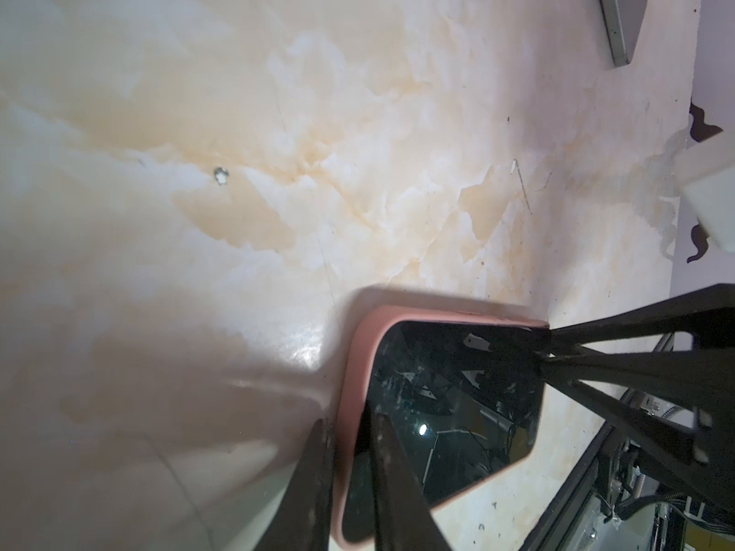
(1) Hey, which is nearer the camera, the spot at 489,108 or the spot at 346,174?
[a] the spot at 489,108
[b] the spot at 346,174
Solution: [b]
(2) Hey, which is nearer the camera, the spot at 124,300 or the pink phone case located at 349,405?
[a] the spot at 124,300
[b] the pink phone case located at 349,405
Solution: [a]
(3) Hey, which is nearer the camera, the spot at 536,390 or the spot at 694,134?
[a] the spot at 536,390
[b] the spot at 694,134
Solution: [a]
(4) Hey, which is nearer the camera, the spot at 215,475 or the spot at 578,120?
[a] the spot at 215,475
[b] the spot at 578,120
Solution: [a]
